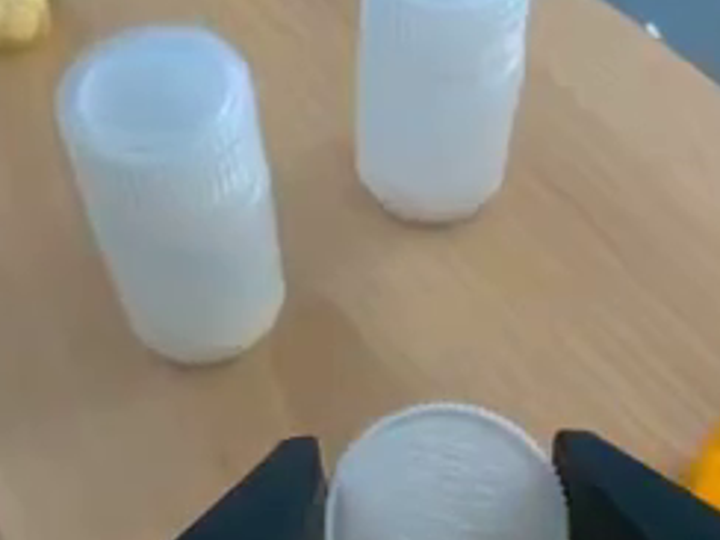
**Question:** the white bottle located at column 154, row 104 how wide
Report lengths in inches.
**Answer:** It measures about 1.3 inches.

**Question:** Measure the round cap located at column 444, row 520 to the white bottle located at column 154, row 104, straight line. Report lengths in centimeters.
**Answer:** My estimate is 8.8 centimeters.

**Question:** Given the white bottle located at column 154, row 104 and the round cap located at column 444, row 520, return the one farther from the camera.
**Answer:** I think the white bottle.

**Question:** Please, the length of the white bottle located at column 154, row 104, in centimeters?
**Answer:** Best guess, 6.6 centimeters.

